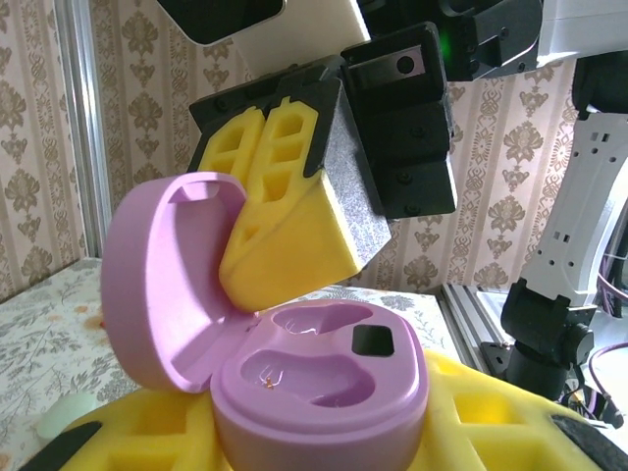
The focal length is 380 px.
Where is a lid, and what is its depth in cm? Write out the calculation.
Pixel: (168, 274)
Edge pixels: (167, 178), (186, 391)
Apparent span = √((186 − 167)² + (391 − 178)²) = 214 px
Real span ≈ 3.8 cm
Depth = focal length × real span / apparent span = 380 × 3.8 / 214 = 6.7 cm
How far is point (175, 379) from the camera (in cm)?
6.3
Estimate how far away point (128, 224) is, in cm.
6.3
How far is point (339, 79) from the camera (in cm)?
11.5
